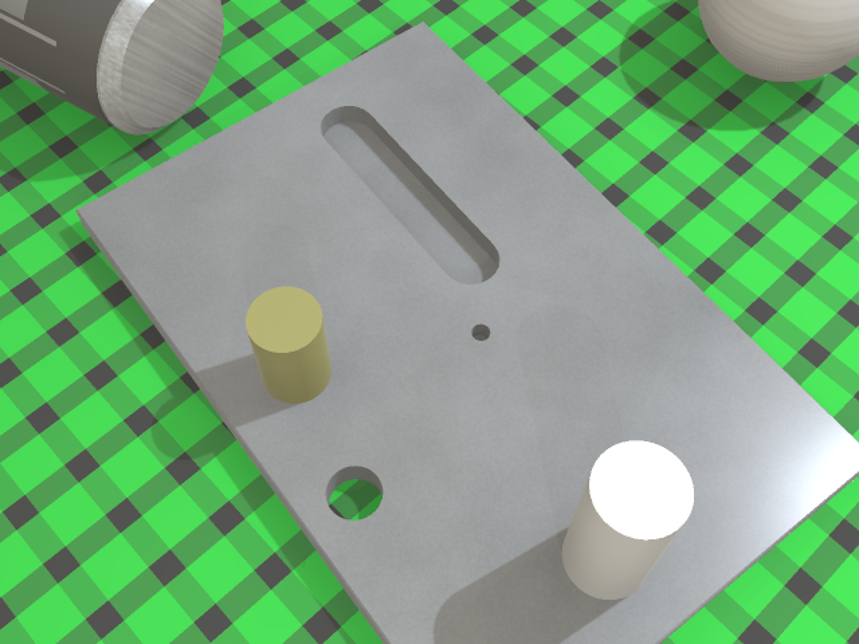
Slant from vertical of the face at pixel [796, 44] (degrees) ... 6 deg
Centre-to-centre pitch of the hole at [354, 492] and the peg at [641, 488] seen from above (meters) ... 0.06 m
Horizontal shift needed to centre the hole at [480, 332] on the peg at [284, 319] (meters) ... 0.05 m
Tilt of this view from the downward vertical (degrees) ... 30 deg
